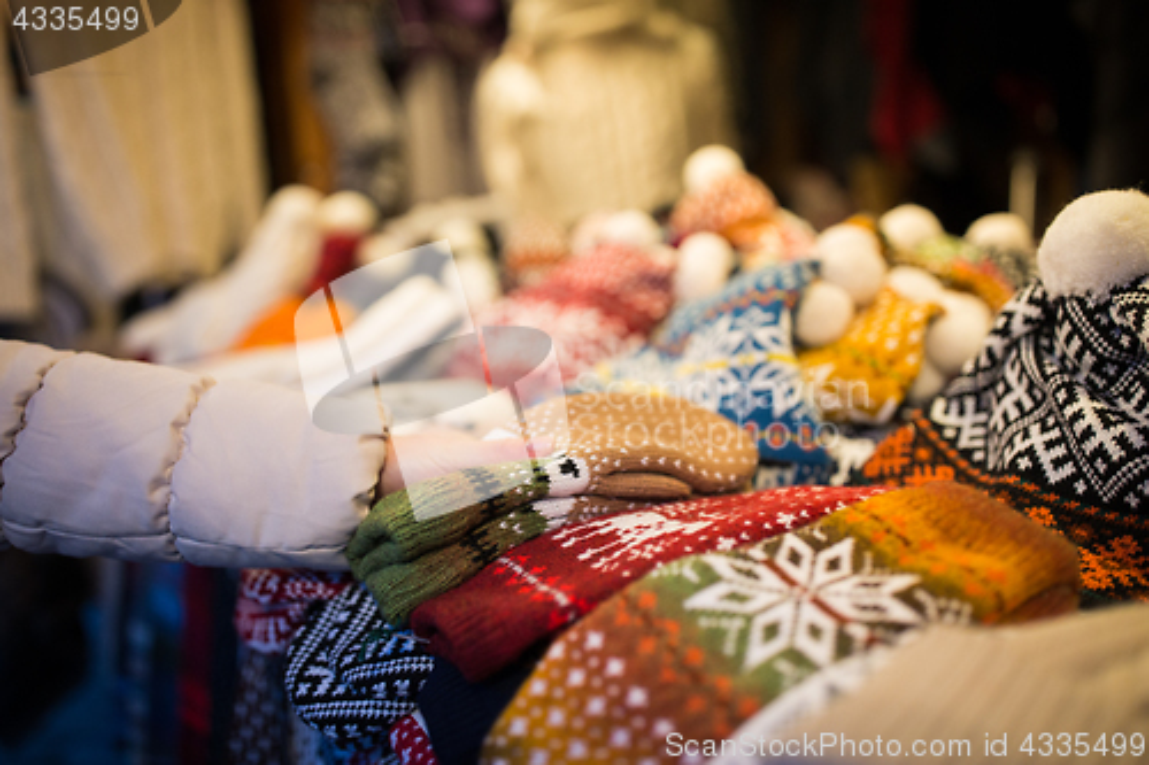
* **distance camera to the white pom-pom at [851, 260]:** 20.0 in.
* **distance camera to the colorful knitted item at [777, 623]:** 10.7 in.
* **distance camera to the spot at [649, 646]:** 11.0 in.
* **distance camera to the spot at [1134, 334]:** 13.3 in.
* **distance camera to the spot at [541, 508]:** 14.8 in.
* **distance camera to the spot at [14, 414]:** 14.3 in.
